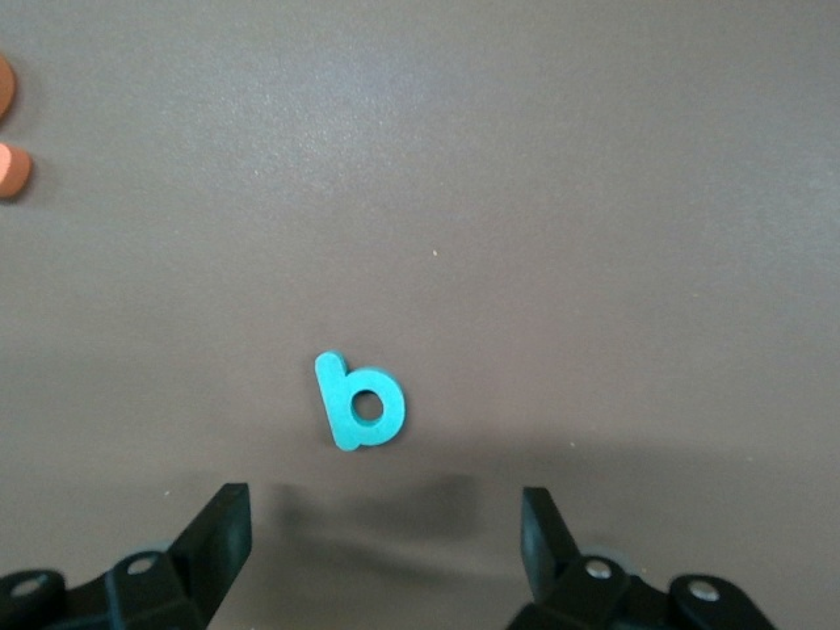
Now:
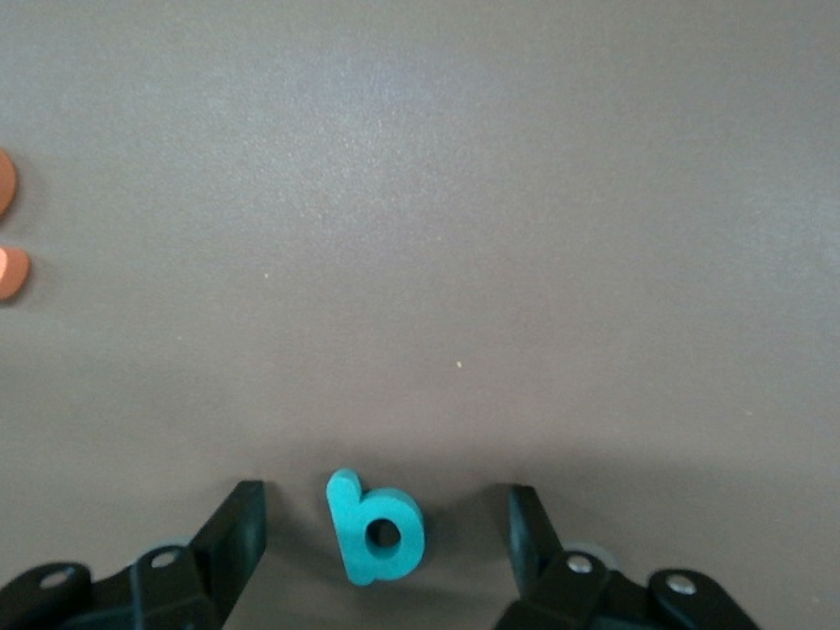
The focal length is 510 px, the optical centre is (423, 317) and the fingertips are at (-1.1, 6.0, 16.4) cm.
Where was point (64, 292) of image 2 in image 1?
[66, 191]
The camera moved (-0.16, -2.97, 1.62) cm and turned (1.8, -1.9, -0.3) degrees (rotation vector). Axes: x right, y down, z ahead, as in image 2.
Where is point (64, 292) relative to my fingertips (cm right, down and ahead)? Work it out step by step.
Match in image 1: (66, 191)
Lens distortion: small
With the camera's turn undone = (66, 191) rotated by (-1.8, 1.9, 0.3) degrees = (94, 209)
Disparity in y = 209 - 292 = -83 px
Pixels from centre = 209 - 317 = -108 px
Depth = (focal length × move down - pixels from centre × move ahead) / disparity = (510 × (-2.97) - (-108) × 1.62) / (-83) = (-1514.7 - (-174.96)) / (-83) = -1339.74 / (-83) = 16.1 cm
Right of the camera ≈ -11.5 cm
Down from the camera ≈ -0.8 cm
From the fingertips = (right, down, depth) - fingertips = (-11.5, -0.8, 16.1) - (-1.1, 6.0, 16.4) = (-10.4, -6.8, -0.3) cm
If I closed now, would that point be between the fingertips? no
